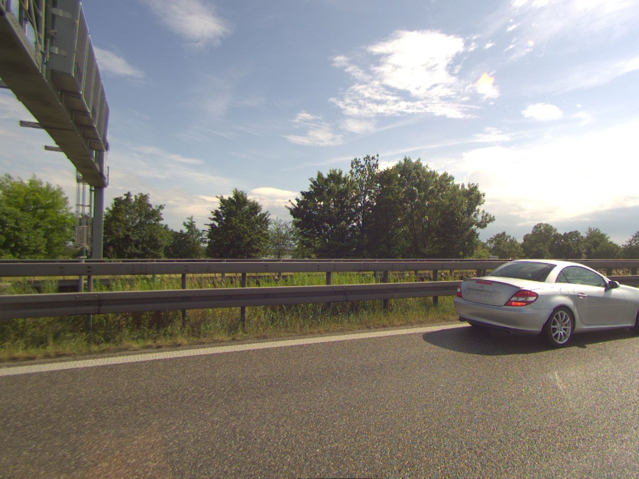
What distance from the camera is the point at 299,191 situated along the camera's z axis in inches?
1392

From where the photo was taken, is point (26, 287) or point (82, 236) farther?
point (82, 236)

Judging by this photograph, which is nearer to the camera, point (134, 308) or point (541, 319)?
point (541, 319)

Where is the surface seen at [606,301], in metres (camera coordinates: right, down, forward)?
(4.82, 1.01, 6.29)

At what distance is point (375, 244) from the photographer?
36832mm

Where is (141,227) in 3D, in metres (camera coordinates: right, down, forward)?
(-17.37, -1.14, 39.75)

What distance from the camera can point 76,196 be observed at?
2469 cm

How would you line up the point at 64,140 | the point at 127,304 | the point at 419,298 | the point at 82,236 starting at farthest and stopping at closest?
the point at 82,236 > the point at 64,140 > the point at 419,298 > the point at 127,304

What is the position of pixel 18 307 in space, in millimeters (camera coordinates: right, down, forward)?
(-4019, 878, 5534)

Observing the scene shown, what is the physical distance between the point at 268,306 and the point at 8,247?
3010 centimetres

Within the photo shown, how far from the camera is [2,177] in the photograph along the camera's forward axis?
116 feet

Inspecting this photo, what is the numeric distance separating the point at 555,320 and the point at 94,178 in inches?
952

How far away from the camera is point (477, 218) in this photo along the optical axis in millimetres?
40557

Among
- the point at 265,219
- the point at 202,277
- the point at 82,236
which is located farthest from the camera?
the point at 265,219

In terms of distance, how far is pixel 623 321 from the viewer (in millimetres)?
6505

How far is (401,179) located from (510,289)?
105ft

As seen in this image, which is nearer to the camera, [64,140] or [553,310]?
[553,310]

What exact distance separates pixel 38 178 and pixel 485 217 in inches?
1710

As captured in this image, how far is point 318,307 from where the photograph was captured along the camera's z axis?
28.2 ft

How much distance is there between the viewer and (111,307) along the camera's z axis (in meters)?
5.93

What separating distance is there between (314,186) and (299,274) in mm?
28182

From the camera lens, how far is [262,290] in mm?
6878

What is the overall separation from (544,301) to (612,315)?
1.85m
